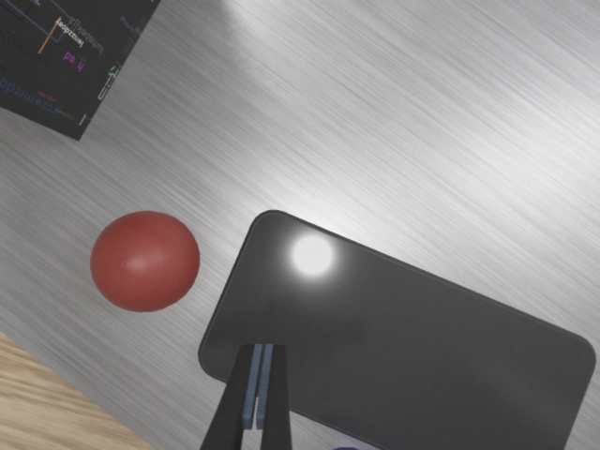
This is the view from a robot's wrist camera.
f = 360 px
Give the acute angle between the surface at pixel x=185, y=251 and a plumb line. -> 25 degrees
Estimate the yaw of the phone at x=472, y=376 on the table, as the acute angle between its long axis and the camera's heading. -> 72 degrees
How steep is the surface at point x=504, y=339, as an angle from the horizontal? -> 0 degrees
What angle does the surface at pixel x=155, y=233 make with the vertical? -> 46 degrees
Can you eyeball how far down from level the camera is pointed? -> 88 degrees
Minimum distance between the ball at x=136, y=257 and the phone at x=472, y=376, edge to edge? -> 1.2 centimetres
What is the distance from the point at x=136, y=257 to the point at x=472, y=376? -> 13.3 centimetres
